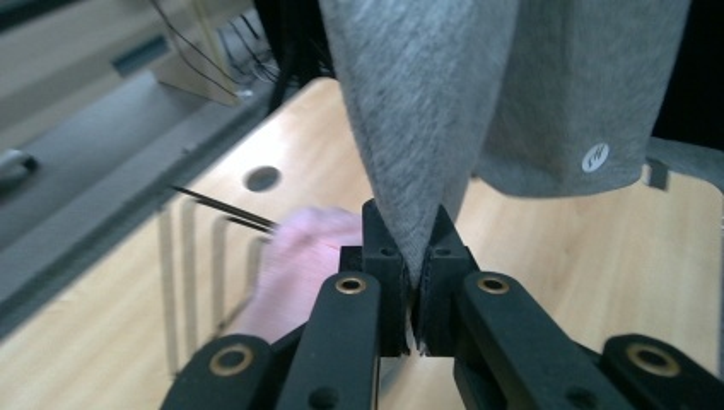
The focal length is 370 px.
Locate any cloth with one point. [427, 103]
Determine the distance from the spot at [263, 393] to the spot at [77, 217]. 63.1 inches
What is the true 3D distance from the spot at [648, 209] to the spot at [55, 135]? 82.8 inches
